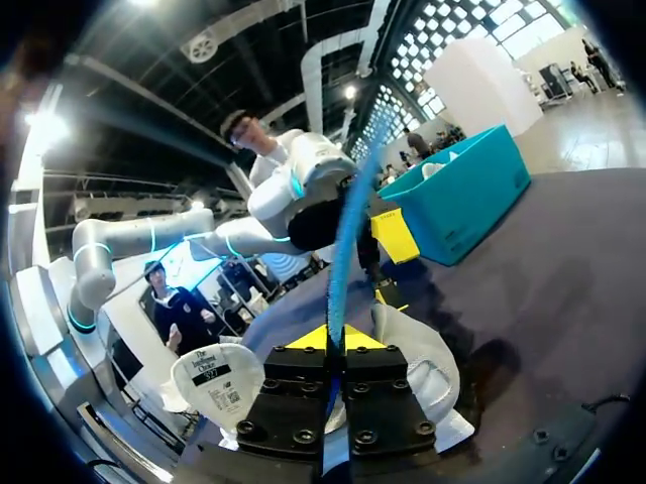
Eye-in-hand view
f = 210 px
Prompt: Guess how far the shoe at pixel (419, 369) is from the lens. Measure in millimetres.
Response: 102

Prompt: What distance separates the point at (298, 275) from the camera in millimetres?
Response: 3582

Prompt: I want to know how far the point at (443, 190) is from the camera. Measure in millimetres.
Response: 281

